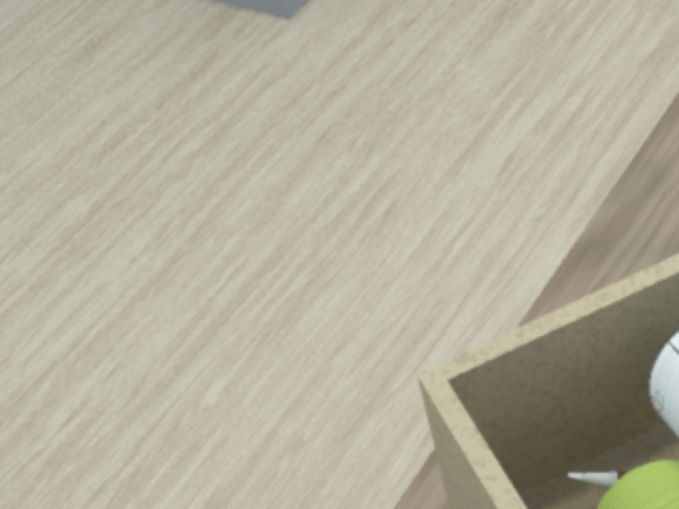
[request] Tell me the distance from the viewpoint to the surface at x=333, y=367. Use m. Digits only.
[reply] 1.9
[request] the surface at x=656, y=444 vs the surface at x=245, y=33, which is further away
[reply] surface at x=245, y=33
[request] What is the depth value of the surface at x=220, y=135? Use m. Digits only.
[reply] 2.3
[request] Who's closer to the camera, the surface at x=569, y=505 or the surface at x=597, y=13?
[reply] surface at x=569, y=505
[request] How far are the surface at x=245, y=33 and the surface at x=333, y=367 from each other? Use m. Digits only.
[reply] 0.8
